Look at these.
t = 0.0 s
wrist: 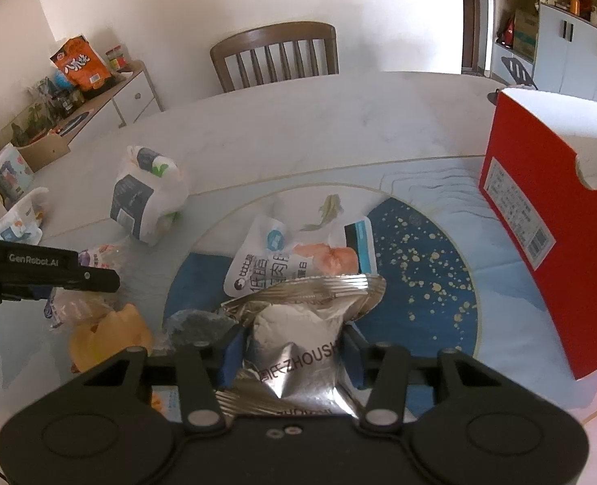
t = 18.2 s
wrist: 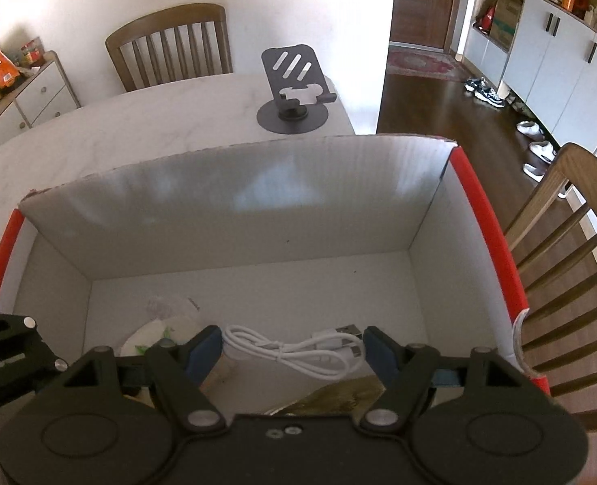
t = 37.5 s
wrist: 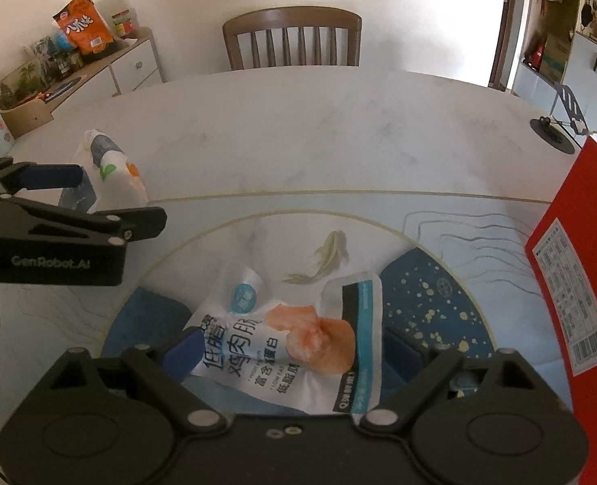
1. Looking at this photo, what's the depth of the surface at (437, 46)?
Depth: 848 mm.
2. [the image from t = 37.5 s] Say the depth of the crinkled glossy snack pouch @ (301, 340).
Depth: 140 mm.
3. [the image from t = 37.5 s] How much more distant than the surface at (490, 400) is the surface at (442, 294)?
My estimate is 117 mm.
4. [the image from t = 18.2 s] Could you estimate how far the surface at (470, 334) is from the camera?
Looks like 132 mm.
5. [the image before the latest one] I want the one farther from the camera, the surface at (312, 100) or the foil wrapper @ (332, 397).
The surface at (312, 100) is farther.
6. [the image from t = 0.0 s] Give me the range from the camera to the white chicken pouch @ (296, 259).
That's 218 mm.
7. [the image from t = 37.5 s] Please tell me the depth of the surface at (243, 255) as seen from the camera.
Its depth is about 197 mm.
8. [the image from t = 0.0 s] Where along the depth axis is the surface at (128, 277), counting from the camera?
I'd estimate 258 mm.
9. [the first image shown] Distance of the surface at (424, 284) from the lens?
Its depth is about 207 mm.
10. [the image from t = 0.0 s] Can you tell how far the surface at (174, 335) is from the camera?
The camera is 174 mm from the surface at (174, 335).
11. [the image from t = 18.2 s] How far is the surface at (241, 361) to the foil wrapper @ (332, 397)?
That's roughly 73 mm.
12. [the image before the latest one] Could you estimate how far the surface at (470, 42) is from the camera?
That's 1850 mm.
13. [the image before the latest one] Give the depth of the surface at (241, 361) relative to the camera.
About 186 mm from the camera.
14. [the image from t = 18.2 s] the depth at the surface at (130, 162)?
Somewhere near 306 mm.
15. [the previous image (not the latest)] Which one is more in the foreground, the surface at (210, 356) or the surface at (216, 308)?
The surface at (210, 356) sits closer.
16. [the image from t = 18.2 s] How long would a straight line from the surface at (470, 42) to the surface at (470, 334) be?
It's about 2823 mm.
